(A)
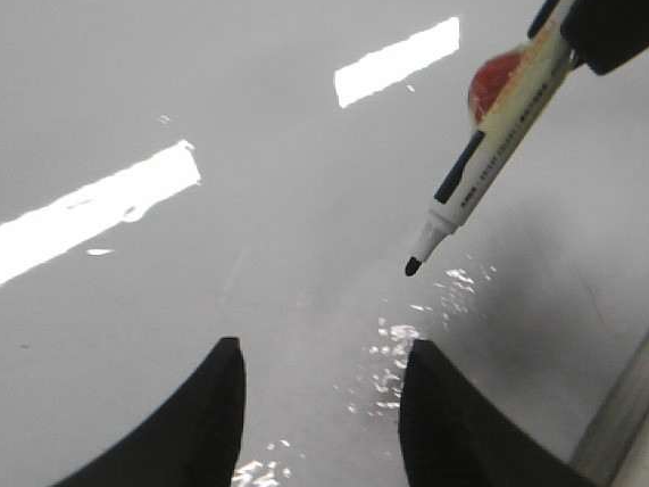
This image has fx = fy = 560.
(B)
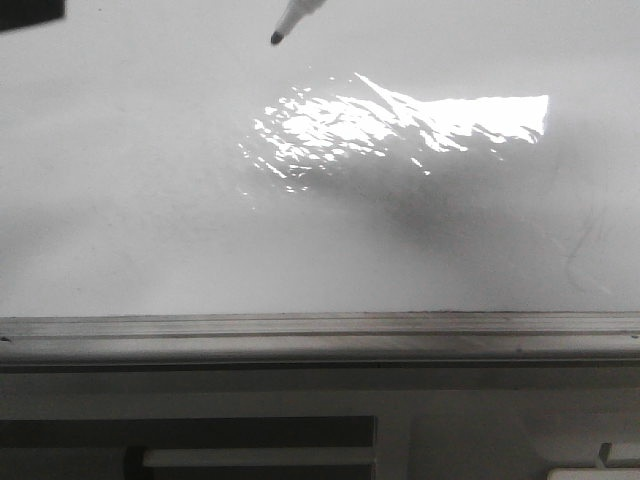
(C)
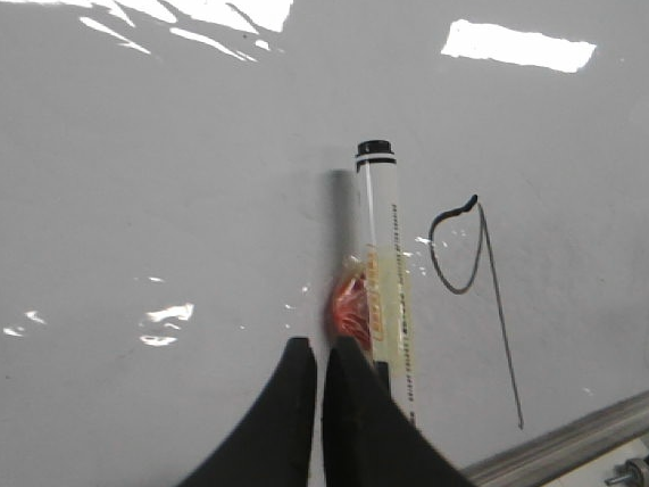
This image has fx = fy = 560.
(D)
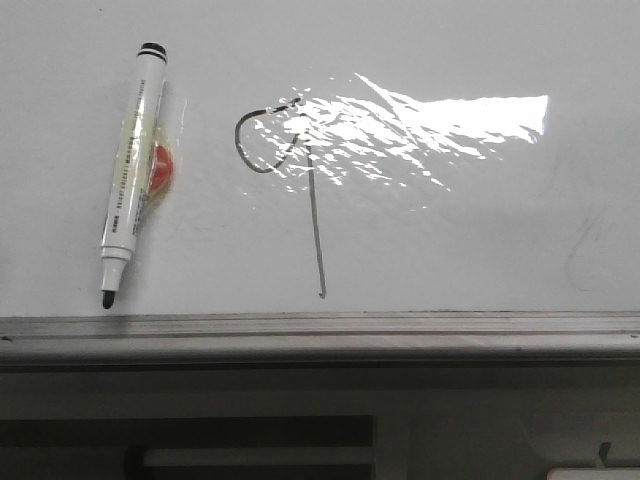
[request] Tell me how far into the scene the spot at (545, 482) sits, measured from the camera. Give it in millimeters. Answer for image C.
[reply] 275 mm
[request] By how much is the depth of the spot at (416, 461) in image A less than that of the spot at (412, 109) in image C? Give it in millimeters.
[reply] 149 mm
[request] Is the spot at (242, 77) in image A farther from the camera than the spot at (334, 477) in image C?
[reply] Yes
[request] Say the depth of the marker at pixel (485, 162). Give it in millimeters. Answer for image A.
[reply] 191 mm
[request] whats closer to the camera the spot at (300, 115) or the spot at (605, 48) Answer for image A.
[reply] The spot at (605, 48)
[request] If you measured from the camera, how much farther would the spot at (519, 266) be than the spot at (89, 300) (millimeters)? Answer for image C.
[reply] 111 mm
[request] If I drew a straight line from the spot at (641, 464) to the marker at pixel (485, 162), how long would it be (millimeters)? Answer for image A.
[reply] 196 mm
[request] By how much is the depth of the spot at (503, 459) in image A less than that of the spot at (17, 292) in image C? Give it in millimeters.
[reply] 92 mm
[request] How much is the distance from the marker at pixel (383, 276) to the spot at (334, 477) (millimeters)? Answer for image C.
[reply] 110 mm
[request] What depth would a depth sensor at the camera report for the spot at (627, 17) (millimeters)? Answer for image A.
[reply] 168 mm
